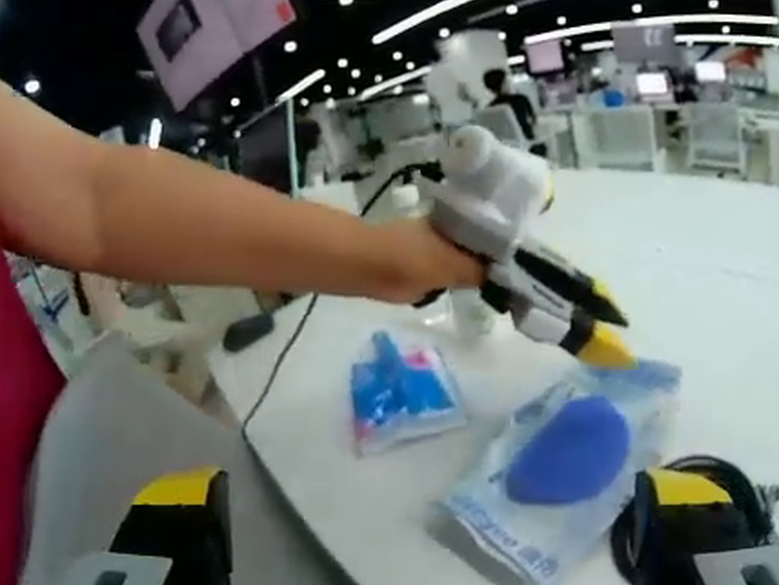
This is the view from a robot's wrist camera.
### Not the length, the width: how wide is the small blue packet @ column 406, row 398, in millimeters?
105 millimeters

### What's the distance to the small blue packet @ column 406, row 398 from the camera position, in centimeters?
Maybe 33.5 centimeters.

